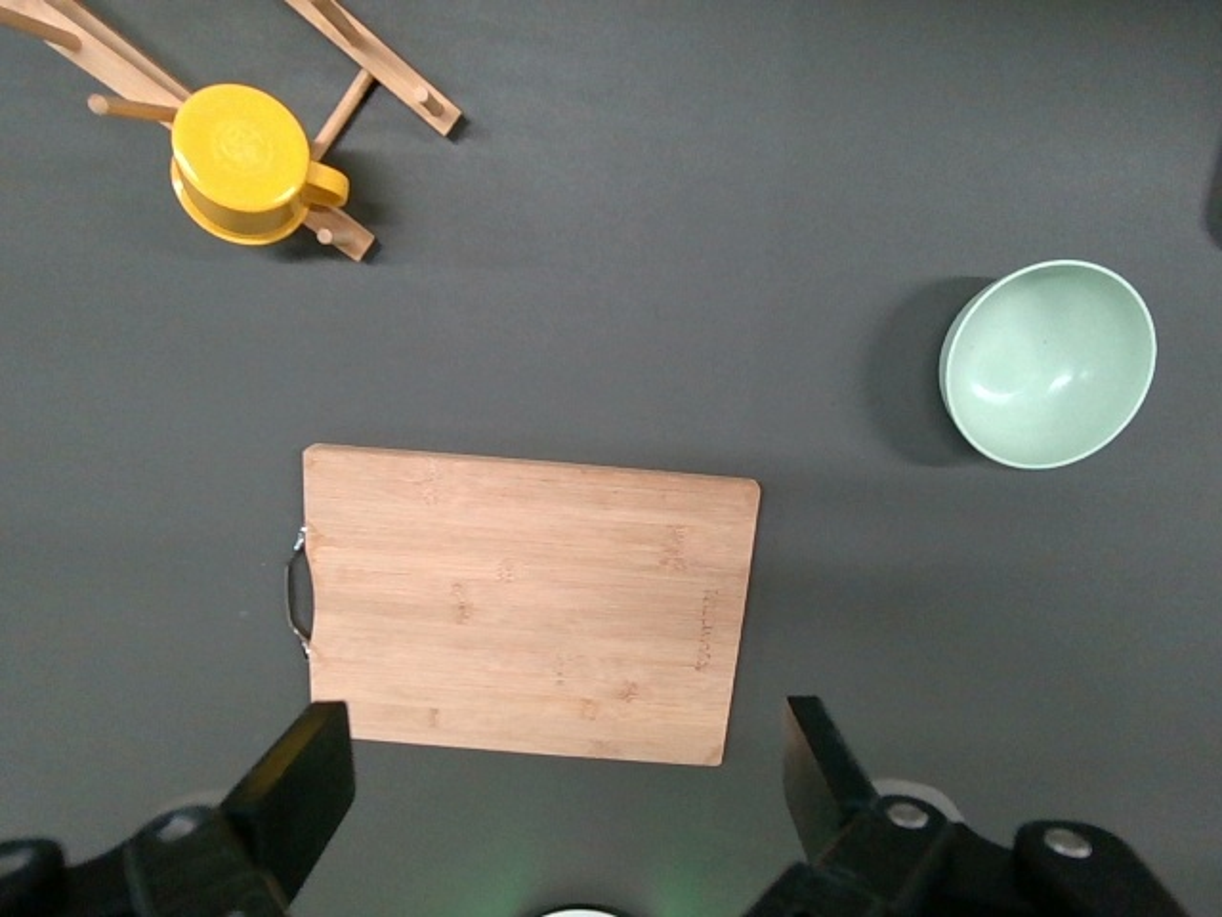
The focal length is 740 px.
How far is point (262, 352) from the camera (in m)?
0.522
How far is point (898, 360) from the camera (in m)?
0.523
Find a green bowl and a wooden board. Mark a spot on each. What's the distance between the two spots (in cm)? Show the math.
Green bowl: at (1045, 371), depth: about 51.4 cm
Wooden board: at (510, 606), depth: about 55.8 cm
Gap across the image: about 41.7 cm
Depth gap = 55.8 - 51.4 = 4.4 cm
Straight-line distance = sqrt(gap across the image^2 + depth gap^2) = sqrt(41.7^2 + 4.4^2) = 41.9 cm
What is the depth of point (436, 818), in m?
0.619
